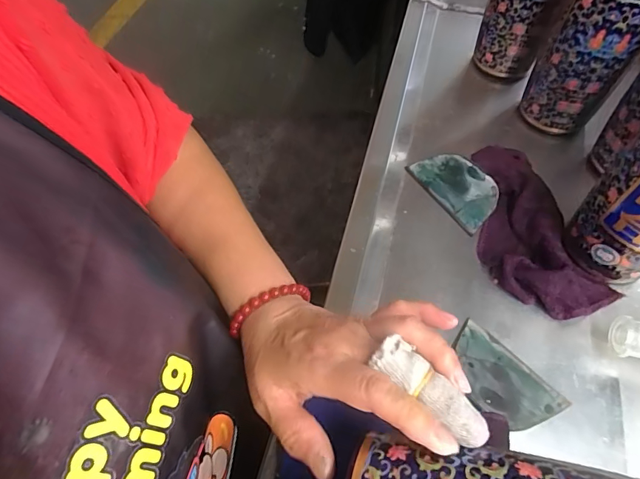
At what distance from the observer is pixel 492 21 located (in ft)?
1.613

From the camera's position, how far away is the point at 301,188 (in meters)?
1.206

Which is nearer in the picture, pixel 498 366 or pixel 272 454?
pixel 272 454

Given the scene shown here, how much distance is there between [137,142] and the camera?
0.970 feet

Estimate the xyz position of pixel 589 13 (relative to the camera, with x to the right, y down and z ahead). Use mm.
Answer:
(238, -200, 380)

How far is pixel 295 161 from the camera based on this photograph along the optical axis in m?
1.247

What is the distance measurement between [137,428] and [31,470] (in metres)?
0.051

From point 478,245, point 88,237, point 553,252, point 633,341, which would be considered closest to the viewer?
point 88,237

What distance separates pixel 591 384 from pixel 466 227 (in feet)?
0.535

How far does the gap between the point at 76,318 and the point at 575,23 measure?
1.510 ft

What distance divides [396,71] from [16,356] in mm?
668

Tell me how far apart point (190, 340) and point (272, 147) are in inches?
42.92

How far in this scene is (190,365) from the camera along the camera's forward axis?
249 mm

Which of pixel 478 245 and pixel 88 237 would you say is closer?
pixel 88 237

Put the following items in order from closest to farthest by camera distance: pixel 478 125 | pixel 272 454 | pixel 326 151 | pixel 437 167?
pixel 272 454, pixel 437 167, pixel 478 125, pixel 326 151

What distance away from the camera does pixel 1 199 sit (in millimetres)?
175

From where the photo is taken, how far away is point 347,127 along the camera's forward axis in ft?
4.368

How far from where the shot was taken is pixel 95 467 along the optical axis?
7.79 inches

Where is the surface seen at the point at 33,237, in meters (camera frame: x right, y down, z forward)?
(-0.123, -0.001, 0.184)

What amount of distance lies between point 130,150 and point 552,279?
0.339 m

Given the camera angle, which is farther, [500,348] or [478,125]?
[478,125]

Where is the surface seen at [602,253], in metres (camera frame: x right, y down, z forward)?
(0.234, 0.011, 0.356)

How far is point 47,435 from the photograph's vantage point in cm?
18.0
